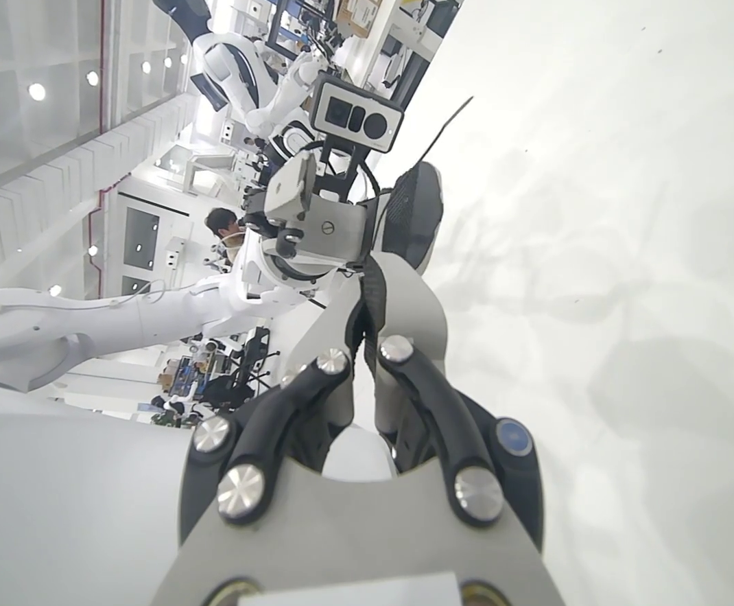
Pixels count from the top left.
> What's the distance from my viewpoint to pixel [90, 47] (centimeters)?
I'd estimate 379.7 centimeters.
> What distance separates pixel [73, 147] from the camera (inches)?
About 159.3 inches.
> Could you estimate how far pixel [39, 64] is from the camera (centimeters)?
Pixel [39, 64] sits about 330.5 centimeters away.
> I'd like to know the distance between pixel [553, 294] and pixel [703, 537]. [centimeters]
That's roughly 12.5 centimeters.
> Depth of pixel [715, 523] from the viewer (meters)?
It's roughly 0.123 meters from the lens.
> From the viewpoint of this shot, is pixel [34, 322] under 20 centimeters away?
no
